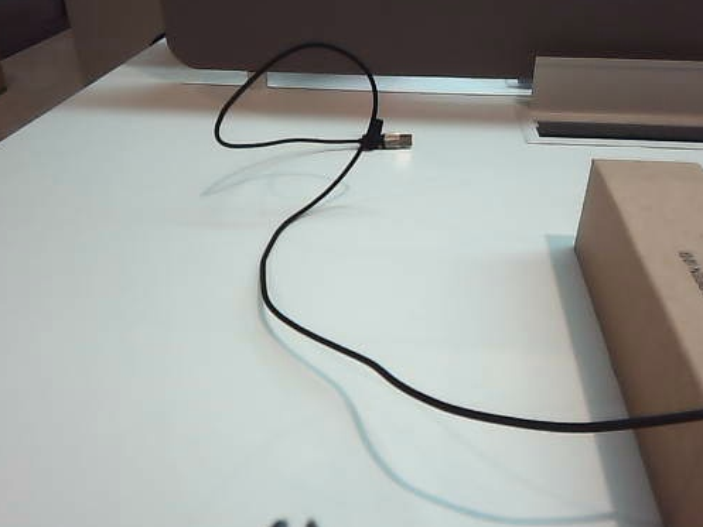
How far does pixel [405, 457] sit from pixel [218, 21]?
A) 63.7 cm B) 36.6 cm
A
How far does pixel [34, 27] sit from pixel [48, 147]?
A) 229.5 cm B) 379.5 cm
B
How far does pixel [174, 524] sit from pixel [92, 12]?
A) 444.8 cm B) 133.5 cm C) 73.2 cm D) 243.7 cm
D
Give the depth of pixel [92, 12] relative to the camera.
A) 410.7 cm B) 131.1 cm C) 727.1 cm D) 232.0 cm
D
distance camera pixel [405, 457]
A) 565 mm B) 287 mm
B
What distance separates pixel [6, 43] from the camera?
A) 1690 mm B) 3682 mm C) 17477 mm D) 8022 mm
B
